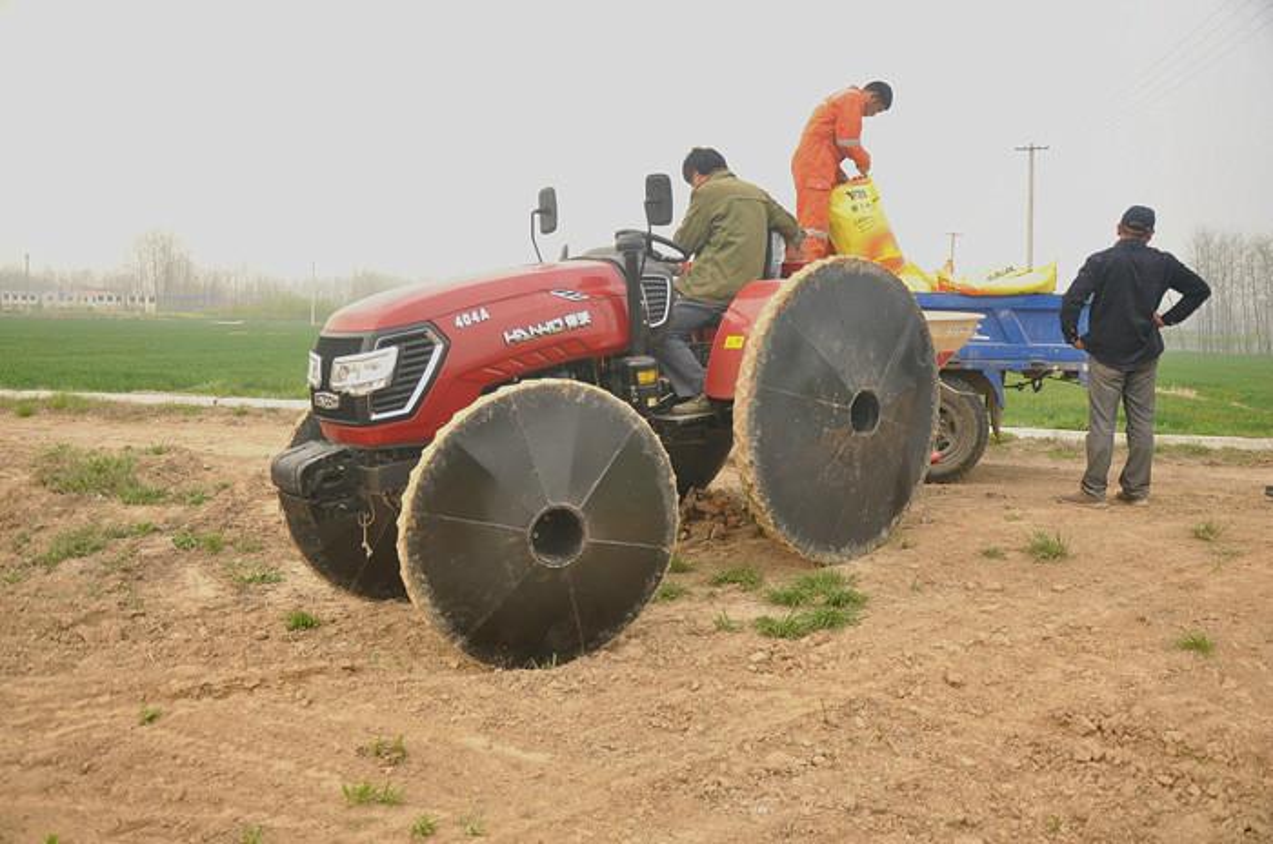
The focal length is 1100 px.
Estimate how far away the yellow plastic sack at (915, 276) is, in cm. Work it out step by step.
Endpoints: (902, 264), (937, 289)
Real span ≈ 36.7 cm
Apparent span = √((937 − 902)² + (289 − 264)²) = 43 px
Depth = focal length × real span / apparent span = 1100 × 36.7 / 43 = 938.8 cm
